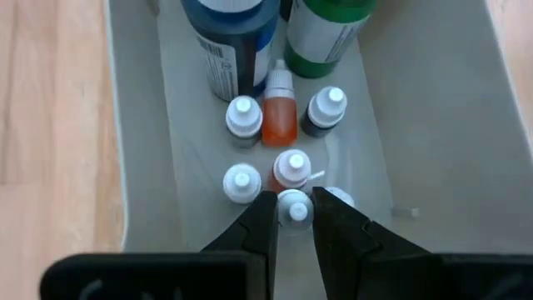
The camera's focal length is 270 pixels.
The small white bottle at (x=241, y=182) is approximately 17 millimetres in width.
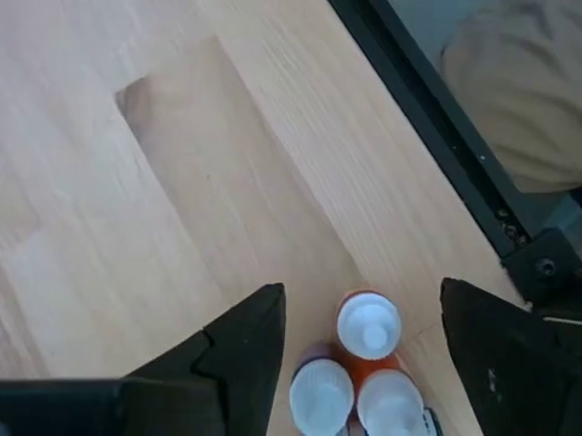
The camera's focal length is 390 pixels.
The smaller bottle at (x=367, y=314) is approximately 16 millimetres in width.
